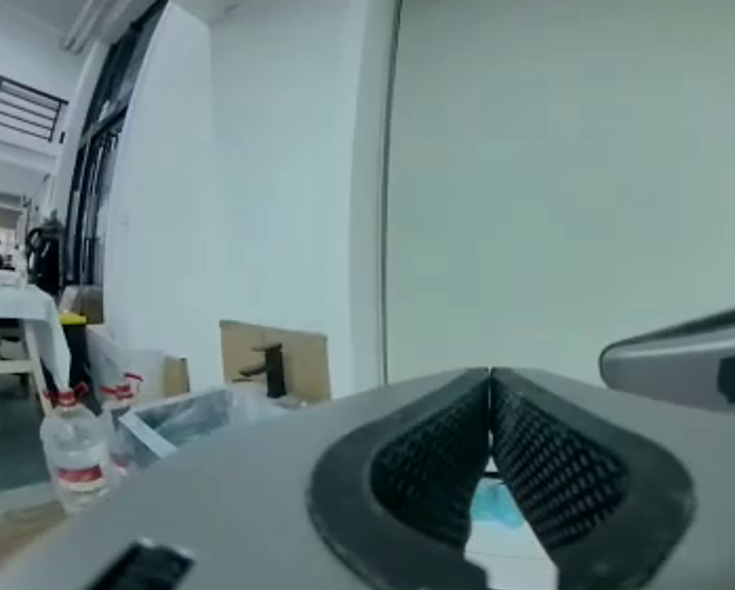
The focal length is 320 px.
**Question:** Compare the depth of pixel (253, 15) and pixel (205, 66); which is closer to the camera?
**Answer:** Pixel (253, 15)

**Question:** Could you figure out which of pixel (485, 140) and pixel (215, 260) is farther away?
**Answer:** Pixel (215, 260)

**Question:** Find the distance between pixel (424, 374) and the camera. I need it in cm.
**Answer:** 113.2 cm

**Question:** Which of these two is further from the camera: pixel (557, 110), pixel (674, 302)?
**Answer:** Pixel (557, 110)

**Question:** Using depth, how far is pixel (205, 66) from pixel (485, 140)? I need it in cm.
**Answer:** 179.8 cm

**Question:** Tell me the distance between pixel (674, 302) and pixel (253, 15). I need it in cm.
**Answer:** 239.7 cm

